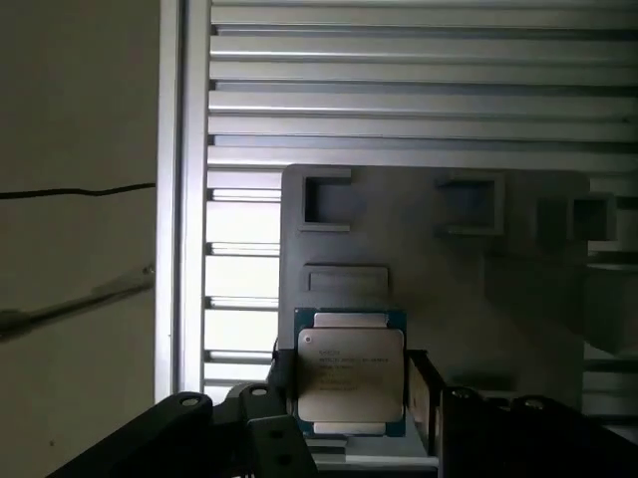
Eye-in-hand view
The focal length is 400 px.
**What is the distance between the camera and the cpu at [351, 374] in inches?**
6.1 inches, roughly.

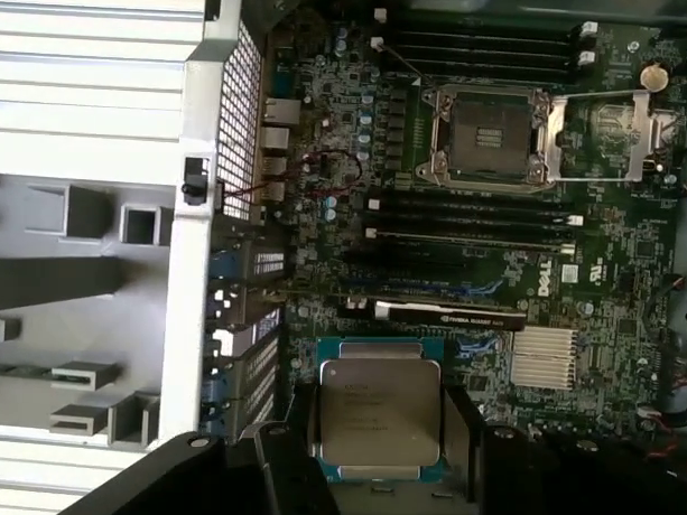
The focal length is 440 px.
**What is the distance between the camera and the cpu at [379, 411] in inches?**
6.2 inches, roughly.

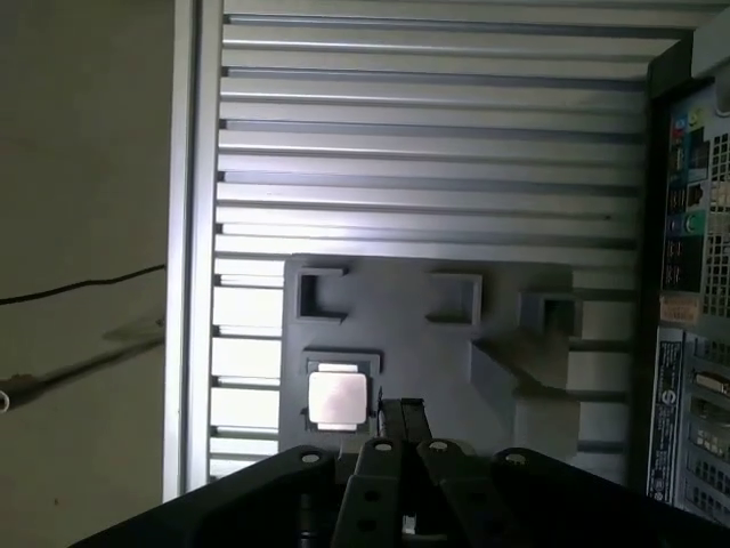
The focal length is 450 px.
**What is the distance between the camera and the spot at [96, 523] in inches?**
48.1 inches, roughly.

